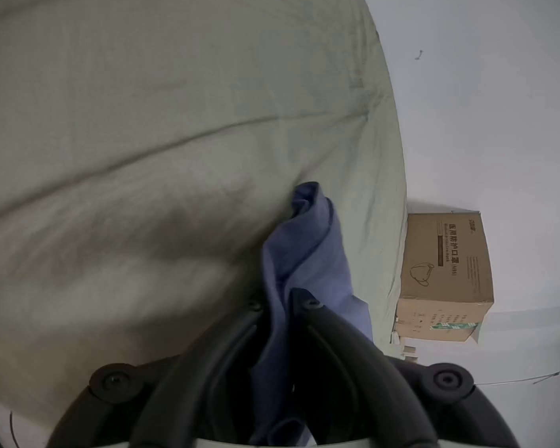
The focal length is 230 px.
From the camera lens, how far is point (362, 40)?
12.87 inches

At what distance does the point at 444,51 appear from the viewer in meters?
0.585

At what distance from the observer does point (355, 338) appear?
6.9 cm

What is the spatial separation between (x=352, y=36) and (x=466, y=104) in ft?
2.928

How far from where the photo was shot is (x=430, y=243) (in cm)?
107.4

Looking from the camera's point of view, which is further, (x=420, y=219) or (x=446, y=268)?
(x=420, y=219)

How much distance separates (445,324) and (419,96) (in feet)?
3.824

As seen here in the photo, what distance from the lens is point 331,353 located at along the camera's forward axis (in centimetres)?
6.6

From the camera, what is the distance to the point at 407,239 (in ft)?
3.826

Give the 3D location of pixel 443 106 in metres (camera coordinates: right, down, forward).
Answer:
(0.763, -0.519, 0.765)

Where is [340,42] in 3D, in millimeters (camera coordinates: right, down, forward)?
(75, -220, 209)

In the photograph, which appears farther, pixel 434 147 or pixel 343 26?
pixel 434 147

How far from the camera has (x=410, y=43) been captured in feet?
2.092

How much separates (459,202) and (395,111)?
2.370 feet

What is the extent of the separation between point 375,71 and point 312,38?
387 mm

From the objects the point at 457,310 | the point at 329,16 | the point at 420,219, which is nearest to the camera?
the point at 329,16

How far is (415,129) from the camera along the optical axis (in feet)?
3.010

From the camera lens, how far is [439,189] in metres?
1.078

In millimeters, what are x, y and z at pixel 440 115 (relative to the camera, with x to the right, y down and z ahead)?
(765, -491, 801)

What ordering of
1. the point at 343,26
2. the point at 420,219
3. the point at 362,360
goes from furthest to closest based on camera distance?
the point at 420,219
the point at 343,26
the point at 362,360

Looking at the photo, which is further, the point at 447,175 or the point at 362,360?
the point at 447,175

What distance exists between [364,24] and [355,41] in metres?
0.241

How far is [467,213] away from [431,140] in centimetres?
55.9
